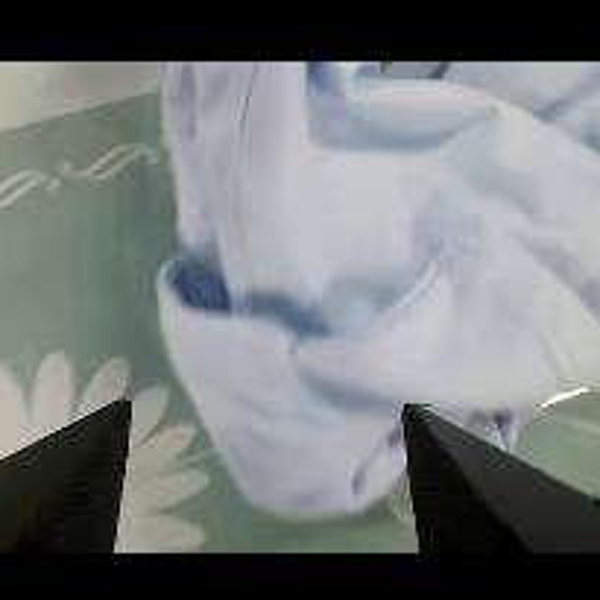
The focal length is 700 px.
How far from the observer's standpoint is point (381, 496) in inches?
11.79

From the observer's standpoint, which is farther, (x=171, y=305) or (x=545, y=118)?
(x=545, y=118)

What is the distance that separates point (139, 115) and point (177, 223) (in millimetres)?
40

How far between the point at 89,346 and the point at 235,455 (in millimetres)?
72

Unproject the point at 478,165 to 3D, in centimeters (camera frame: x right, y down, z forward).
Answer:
(7.0, -5.3, 28.1)

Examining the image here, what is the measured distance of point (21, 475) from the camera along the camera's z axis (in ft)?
0.29

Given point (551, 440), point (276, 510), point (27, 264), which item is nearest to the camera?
point (27, 264)

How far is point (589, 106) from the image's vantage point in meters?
0.30

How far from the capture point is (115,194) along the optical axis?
0.811 ft

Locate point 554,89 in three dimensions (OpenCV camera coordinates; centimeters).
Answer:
(10.5, -8.7, 29.7)

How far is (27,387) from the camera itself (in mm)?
245

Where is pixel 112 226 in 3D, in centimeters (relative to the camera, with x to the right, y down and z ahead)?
(-6.7, -2.6, 24.8)

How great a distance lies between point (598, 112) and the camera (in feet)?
1.00

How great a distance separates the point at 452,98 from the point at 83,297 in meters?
0.16

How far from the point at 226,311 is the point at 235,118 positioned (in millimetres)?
69

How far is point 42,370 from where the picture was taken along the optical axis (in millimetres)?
247

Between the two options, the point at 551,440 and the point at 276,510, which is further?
the point at 551,440

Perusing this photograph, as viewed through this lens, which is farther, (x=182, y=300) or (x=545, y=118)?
(x=545, y=118)

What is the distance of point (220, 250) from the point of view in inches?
10.05

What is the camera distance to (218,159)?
250 millimetres

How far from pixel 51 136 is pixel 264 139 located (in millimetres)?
73

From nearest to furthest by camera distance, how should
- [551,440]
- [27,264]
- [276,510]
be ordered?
[27,264], [276,510], [551,440]

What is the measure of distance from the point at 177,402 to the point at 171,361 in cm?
1.7
